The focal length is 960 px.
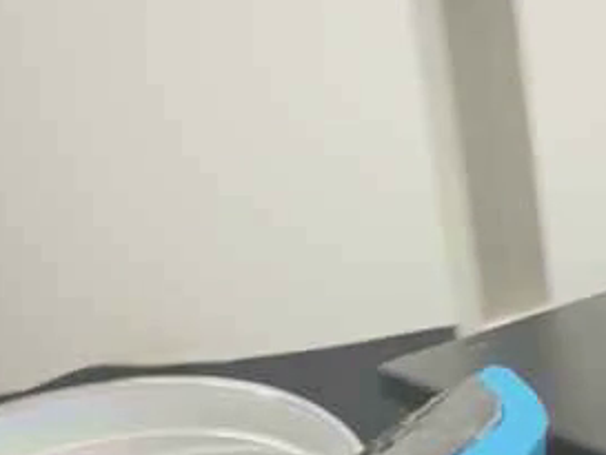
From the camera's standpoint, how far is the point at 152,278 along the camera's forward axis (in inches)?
44.78

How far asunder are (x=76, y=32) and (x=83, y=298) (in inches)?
11.42

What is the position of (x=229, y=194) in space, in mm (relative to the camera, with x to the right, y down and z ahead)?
(-79, -36, 1111)

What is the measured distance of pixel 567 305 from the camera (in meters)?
0.390

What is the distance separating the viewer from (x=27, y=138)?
112.3cm

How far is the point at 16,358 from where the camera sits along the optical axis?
1169 millimetres

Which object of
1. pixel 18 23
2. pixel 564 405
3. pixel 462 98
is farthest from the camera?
pixel 18 23

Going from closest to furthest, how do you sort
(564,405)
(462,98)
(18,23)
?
(564,405) → (462,98) → (18,23)

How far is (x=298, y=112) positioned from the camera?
108.6cm

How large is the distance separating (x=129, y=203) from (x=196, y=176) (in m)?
0.079

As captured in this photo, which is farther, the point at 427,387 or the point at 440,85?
the point at 440,85

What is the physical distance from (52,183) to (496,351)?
85.6cm

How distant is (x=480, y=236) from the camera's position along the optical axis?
409 mm

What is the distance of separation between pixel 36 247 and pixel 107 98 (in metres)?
0.186

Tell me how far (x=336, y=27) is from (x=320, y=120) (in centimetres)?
10.1

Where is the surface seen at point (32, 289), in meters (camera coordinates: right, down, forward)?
(-0.297, 0.072, 1.152)

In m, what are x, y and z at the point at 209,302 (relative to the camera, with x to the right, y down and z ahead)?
(-0.105, 0.087, 1.136)

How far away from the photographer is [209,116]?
3.600 ft

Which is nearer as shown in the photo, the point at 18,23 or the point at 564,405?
the point at 564,405

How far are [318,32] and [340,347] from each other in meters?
0.351

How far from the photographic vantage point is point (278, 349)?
113.7 centimetres

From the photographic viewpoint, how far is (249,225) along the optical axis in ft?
3.661

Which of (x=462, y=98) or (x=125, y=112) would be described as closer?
(x=462, y=98)
